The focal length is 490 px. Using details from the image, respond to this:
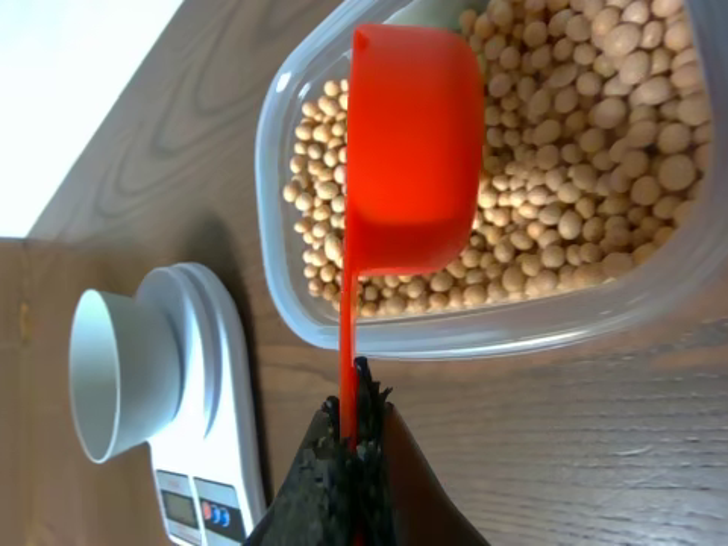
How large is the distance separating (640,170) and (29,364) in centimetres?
110.3

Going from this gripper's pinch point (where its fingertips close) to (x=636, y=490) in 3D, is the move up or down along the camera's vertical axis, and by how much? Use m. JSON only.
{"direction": "down", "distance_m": 0.039}

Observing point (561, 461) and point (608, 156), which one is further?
point (561, 461)

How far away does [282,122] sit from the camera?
19.8 centimetres

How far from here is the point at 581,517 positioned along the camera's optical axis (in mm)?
181

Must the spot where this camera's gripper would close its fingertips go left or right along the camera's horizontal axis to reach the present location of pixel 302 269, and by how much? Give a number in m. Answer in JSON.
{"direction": "left", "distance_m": 0.020}

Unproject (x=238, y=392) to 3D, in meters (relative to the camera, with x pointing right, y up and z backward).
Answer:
(-0.083, -0.079, -0.322)

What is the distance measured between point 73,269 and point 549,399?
2.318 ft

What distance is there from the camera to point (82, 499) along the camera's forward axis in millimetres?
649

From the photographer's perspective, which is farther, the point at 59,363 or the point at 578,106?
the point at 59,363

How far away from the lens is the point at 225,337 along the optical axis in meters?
0.325

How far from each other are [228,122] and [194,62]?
8.9cm

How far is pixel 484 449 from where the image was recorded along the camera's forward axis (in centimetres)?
21.0

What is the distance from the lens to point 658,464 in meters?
0.164

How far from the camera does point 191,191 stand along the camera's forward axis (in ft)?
1.354

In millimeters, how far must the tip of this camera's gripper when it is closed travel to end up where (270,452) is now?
249

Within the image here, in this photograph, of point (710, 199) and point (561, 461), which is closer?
point (710, 199)

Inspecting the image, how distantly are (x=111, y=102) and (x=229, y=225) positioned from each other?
327 millimetres

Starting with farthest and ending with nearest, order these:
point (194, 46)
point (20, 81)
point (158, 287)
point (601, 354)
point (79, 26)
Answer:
point (20, 81) > point (79, 26) > point (194, 46) > point (158, 287) > point (601, 354)

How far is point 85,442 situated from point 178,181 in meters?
0.226

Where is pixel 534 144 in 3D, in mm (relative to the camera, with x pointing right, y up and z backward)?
(51, 38, -149)

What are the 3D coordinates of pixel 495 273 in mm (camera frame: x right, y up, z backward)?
(41, 0, -156)

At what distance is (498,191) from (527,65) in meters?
0.038

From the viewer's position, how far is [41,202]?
827mm

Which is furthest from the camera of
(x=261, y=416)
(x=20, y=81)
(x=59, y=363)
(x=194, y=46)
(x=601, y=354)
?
(x=59, y=363)

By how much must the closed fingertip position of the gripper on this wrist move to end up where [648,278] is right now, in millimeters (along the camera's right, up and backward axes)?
(63, 33, -8)

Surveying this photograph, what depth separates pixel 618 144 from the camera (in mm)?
129
